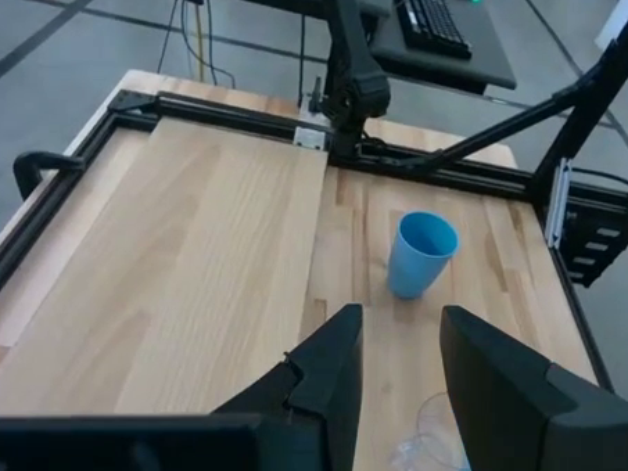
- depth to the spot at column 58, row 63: 2.34 metres
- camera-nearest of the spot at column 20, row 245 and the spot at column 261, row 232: the spot at column 261, row 232
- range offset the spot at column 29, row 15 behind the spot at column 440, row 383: 2.11 metres
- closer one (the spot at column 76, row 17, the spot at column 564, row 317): the spot at column 564, row 317
